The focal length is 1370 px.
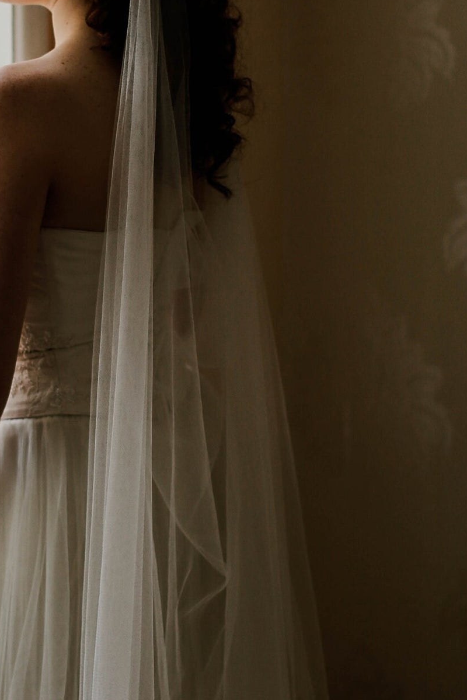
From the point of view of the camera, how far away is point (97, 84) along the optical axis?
4.96ft

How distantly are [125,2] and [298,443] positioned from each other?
1.01 m

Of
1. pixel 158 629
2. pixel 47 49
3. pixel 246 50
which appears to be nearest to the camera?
pixel 158 629

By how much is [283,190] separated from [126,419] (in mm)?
897

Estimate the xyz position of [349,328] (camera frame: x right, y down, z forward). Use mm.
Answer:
(190, -37, 2267)

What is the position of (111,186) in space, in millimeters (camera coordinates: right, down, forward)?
(-134, -179, 1484)

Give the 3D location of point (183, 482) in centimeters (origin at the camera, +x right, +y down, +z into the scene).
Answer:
(-6, 15, 156)

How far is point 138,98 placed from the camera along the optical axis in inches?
57.9

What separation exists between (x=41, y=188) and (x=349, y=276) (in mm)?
874

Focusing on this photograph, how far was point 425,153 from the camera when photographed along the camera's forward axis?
2170 millimetres

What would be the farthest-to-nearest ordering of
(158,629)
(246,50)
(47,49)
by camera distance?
(246,50) → (47,49) → (158,629)

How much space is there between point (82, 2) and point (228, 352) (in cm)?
46

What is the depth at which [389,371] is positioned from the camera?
88.5 inches

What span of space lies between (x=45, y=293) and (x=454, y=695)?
1.10m

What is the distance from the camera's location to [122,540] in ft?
4.82

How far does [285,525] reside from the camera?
175cm

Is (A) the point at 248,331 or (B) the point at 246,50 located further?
(B) the point at 246,50

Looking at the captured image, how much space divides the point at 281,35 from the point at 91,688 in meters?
1.19

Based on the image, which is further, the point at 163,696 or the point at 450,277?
the point at 450,277

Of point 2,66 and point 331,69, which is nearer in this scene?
point 2,66

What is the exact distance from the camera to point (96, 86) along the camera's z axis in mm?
1512

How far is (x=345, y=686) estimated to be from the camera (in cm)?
235

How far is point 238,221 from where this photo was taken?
171cm
